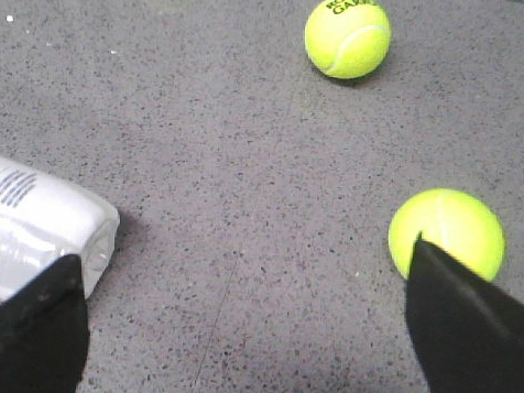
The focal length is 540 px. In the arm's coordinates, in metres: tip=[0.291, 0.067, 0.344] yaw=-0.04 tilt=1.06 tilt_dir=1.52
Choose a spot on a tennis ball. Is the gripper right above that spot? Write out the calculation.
Tennis ball: at (449, 217)
Where the gripper would land: below the image
Offset right in the image ~ 0.124 m
Offset up in the image ~ 0.115 m
Image right, in the arm's axes = (cos(yaw), sin(yaw)) = (cos(-0.04), sin(-0.04)) = (0.999, -0.040)
Image up, in the arm's axes = (-sin(yaw), cos(yaw)) = (0.040, 0.999)
Move = offset right * image right + offset up * image up = 0.124 * (0.999, -0.040) + 0.115 * (0.040, 0.999) = (0.128, 0.110) m
Target = tip + move = (0.291, 0.067) + (0.128, 0.110) = (0.419, 0.177) m
Distance to move = sqrt(0.128**2 + 0.110**2) = 0.169 m
Lined up (within 0.02 m)? 0.169 >= 0.02, so no
